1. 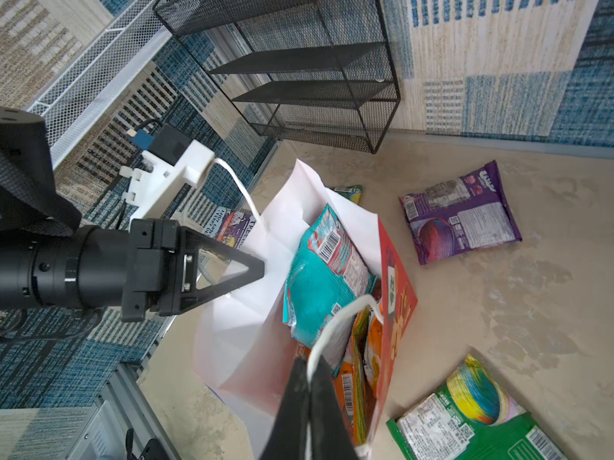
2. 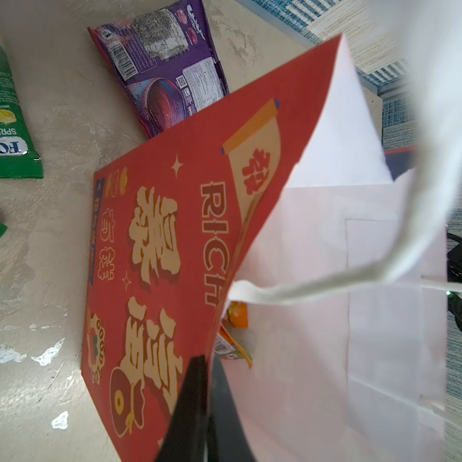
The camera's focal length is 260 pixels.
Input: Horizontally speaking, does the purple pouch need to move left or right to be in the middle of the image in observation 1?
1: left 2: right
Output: 1: left
